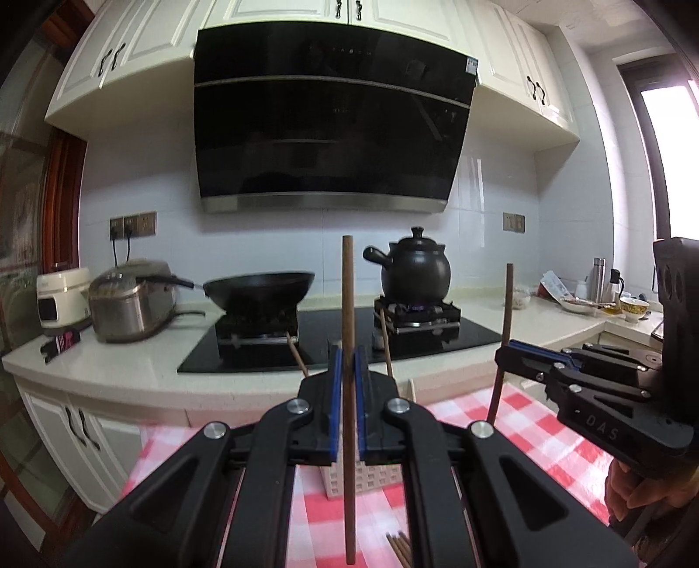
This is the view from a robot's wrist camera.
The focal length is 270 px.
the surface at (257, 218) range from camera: 37 inches
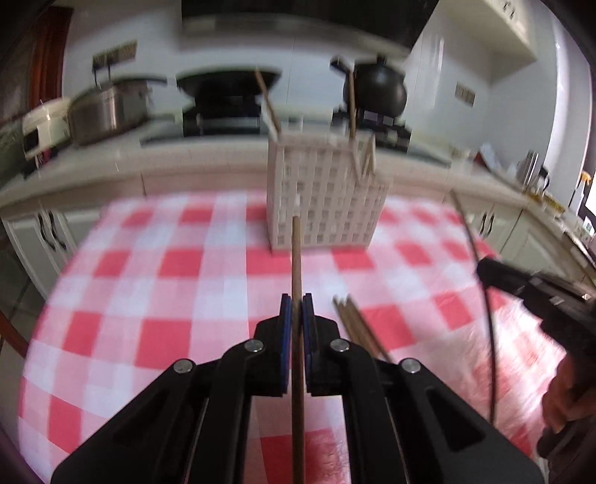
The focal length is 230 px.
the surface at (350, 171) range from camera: 9 inches
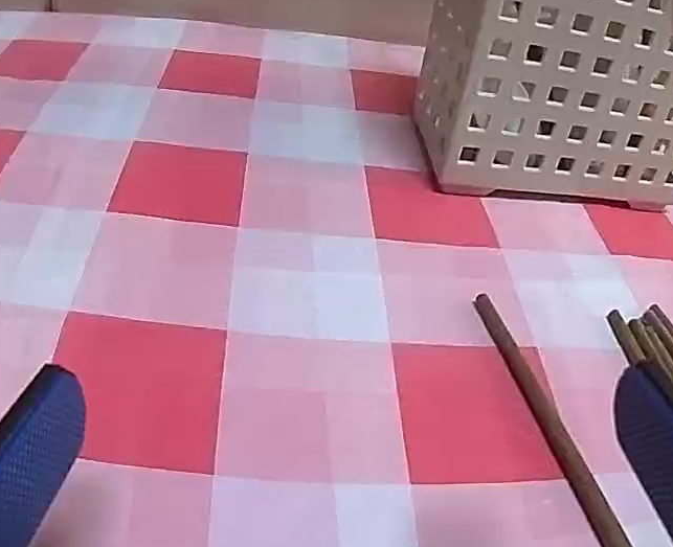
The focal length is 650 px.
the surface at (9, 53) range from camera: 14 inches
